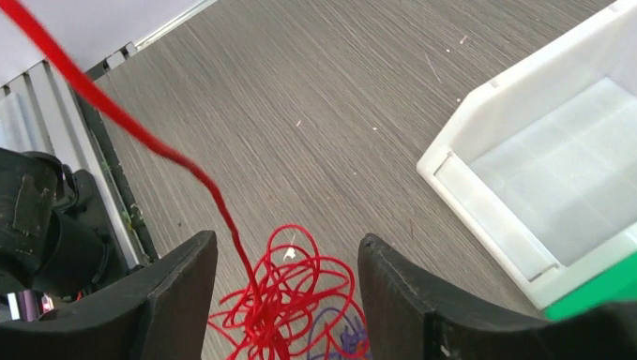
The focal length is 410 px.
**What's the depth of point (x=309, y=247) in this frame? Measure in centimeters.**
31.7

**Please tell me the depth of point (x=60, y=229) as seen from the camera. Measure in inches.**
11.3

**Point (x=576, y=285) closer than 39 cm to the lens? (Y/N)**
Y.

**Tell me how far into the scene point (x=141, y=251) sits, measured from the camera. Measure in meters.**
0.349

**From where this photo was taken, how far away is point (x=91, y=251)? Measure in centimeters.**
31.5

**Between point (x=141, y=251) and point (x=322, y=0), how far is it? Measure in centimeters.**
31.7

